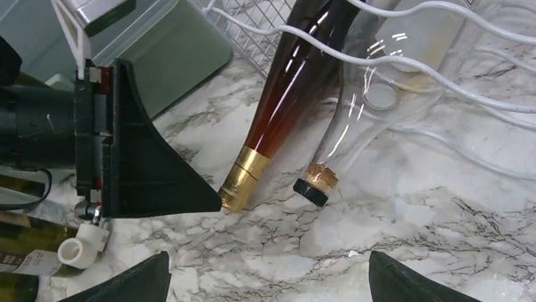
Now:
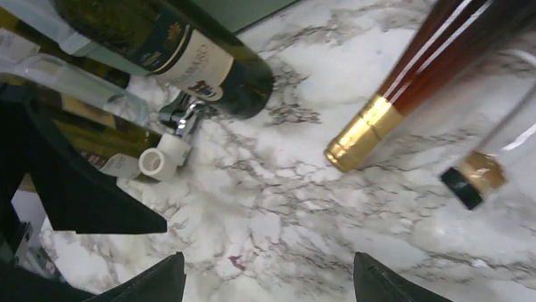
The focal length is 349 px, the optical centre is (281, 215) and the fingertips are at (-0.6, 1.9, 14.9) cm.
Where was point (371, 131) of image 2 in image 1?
[247, 174]
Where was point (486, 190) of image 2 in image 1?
[327, 189]
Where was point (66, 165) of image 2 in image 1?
out of view
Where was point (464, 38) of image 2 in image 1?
[293, 91]
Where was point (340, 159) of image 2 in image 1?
[229, 201]
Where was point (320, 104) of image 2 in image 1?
[212, 168]
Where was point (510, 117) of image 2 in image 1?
[327, 137]
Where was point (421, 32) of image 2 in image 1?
[263, 96]
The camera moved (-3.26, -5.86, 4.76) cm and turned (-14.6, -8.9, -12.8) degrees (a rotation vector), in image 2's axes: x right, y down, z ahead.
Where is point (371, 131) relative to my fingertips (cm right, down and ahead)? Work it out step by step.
In image 1: (247, 174)
Lens distortion: small
Corrected for the turn = (247, 174) rotated by (14.6, 8.9, 12.8) degrees = (322, 79)
Shift in y = 79 - 131 = -52 px
Pixels from centre = 79 - 215 = -136 px
Depth = (focal length * move down - pixels from centre * move ahead) / shift = (349 * (-5.86) - (-136) * 4.76) / (-52) = (-2045.14 - (-647.36)) / (-52) = -1397.78 / (-52) = 26.9 cm
Right of the camera = (x - centre x) * depth / focal length = (371 - 281) * 26.9 / 349 = 6.9 cm
Down from the camera = (y - centre y) * depth / focal length = (131 - 215) * 26.9 / 349 = -6.5 cm
From the fingertips = (right, down, depth) - fingertips = (6.9, -6.5, 26.9) - (-0.6, 1.9, 14.9) = (7.5, -8.4, 12.0) cm
Between the fingers? no
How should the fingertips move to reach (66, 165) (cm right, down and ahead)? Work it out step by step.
In image 1: out of view, so can't triangulate
Estimated depth ≈ 20.7 cm
Right of the camera ≈ -12.9 cm
Down from the camera ≈ -3.0 cm
From the fingertips = (right, down, depth) - fingertips = (-12.9, -3.0, 20.7) - (-0.6, 1.9, 14.9) = (-12.3, -4.9, 5.8) cm
Between the fingers? no
